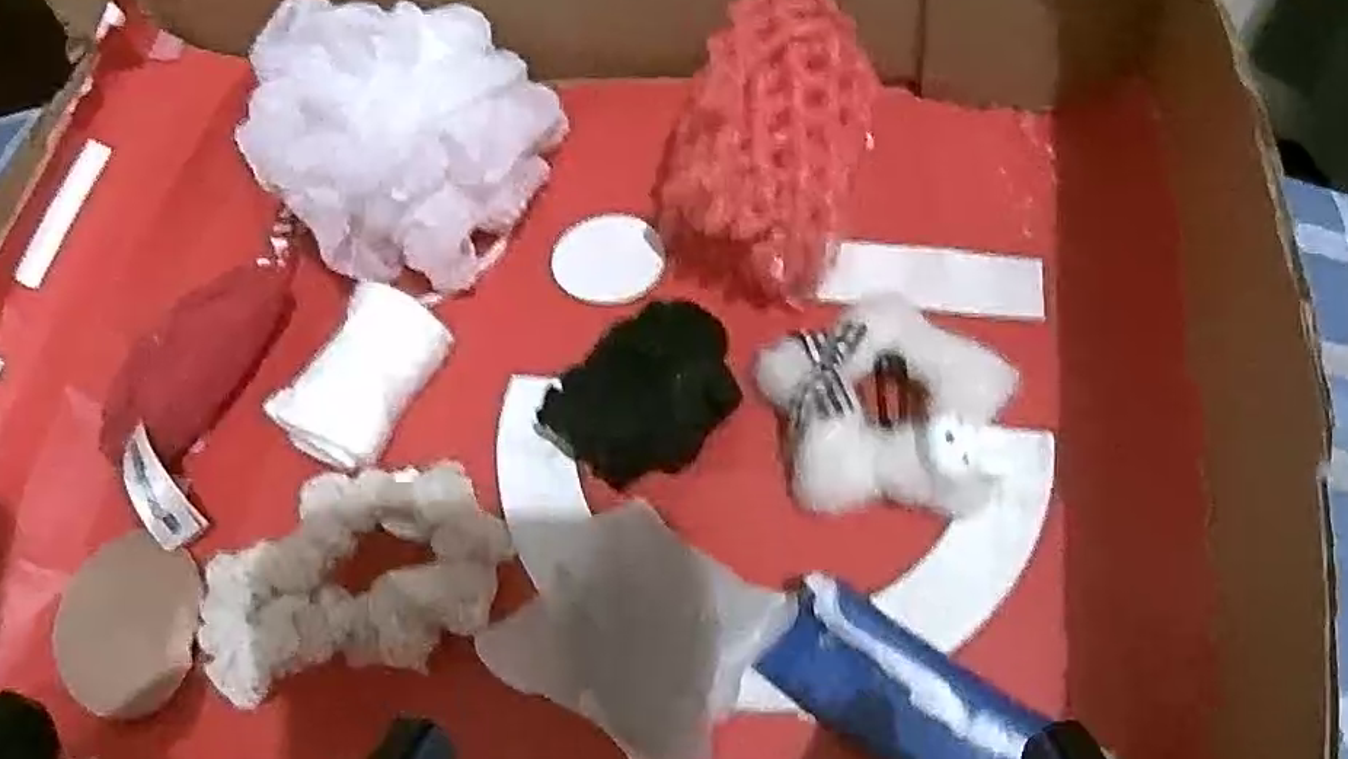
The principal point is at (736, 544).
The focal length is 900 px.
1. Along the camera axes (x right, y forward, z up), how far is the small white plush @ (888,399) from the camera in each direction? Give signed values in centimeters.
(3.7, 20.7, 2.3)
